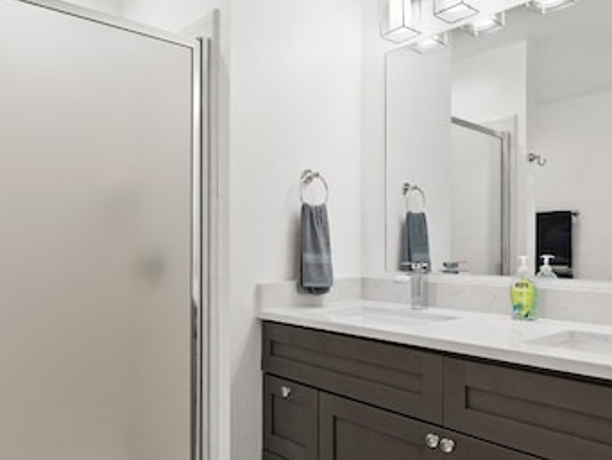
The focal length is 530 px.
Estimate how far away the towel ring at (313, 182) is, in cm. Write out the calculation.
Endpoints: (312, 169), (312, 205)
True size ~ 14.9 cm
Apparent size = 205 - 169 = 36 px
Depth = focal length * true size / apparent size = 530 * 14.9 / 36 = 219.4 cm
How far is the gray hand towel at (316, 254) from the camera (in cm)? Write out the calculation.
Endpoints: (316, 204), (316, 294)
True size ~ 35.6 cm
Apparent size = 294 - 204 = 90 px
Depth = focal length * true size / apparent size = 530 * 35.6 / 90 = 209.6 cm
